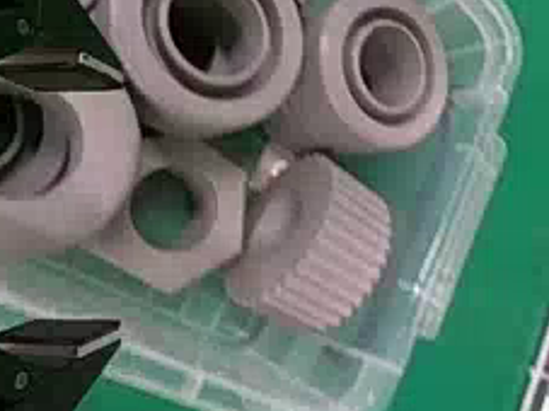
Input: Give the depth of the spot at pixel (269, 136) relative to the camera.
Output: about 378 millimeters
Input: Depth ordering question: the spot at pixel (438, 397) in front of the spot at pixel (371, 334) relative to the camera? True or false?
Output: false
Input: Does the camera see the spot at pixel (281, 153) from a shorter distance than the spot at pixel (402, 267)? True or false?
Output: false
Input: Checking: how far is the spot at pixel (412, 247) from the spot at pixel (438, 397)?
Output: about 244 millimeters
